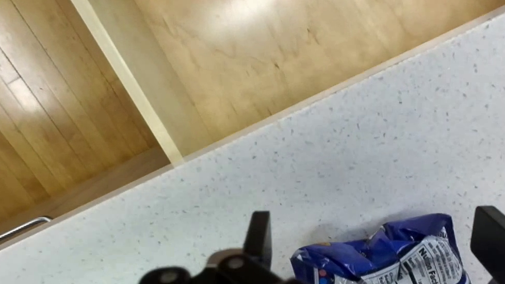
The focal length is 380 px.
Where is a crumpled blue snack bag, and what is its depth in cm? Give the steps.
Location: (380, 256)
Endpoints: (291, 264), (461, 259)
Apparent span = sqrt((461 - 291)**2 + (264 - 259)**2) = 170 px
Actual span ~ 11.5 cm
Depth = focal length * actual span / apparent span = 380 * 11.5 / 170 = 25.7 cm
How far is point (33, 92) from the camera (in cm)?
119.7
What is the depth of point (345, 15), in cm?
38.0
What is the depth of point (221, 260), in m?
0.117
